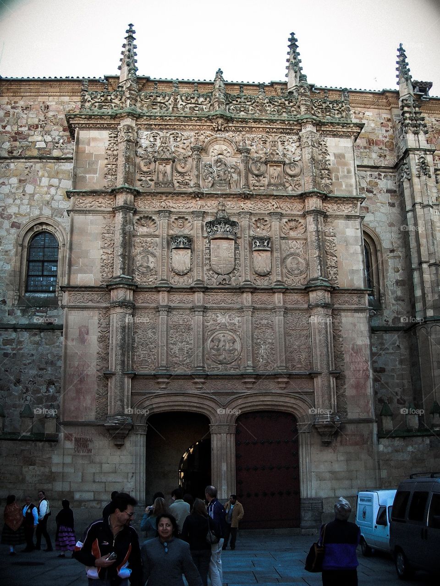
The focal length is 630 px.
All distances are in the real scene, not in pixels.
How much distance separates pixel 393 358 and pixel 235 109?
11.7 meters

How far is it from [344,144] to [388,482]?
1207cm

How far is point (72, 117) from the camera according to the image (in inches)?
885

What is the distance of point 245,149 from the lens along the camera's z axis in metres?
22.8

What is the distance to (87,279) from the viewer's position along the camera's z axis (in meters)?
21.0

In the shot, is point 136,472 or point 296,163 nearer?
point 136,472

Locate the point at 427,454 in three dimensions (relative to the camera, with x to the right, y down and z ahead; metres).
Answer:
(6.79, 5.30, 20.75)

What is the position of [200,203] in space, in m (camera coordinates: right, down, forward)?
(-0.69, -3.10, 22.05)

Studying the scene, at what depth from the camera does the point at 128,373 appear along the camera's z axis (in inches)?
781

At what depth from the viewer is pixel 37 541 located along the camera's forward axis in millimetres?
16875

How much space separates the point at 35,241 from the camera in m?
26.3

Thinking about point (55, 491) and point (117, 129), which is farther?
point (117, 129)

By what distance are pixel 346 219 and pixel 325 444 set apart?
788cm

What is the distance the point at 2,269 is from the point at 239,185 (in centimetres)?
1032

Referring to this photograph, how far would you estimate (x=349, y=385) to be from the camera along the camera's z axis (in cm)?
2092

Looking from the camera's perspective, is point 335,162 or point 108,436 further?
point 335,162

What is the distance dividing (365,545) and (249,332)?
7.60 metres

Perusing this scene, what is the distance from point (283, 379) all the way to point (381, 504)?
600 cm

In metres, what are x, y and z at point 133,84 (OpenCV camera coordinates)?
(-3.14, -7.54, 22.98)

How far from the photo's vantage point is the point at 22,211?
86.4 ft

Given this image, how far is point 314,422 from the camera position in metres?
20.2
